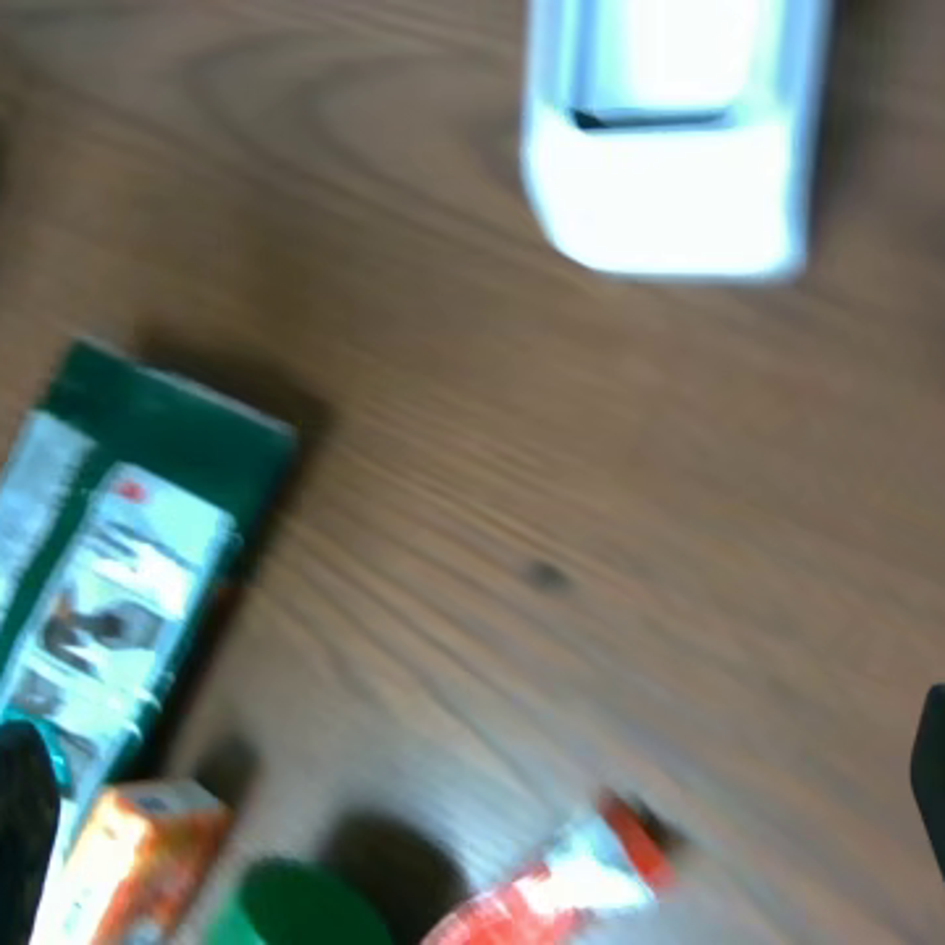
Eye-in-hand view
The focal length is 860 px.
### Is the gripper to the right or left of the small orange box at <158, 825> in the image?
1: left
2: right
2

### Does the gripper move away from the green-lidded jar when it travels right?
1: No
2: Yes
2

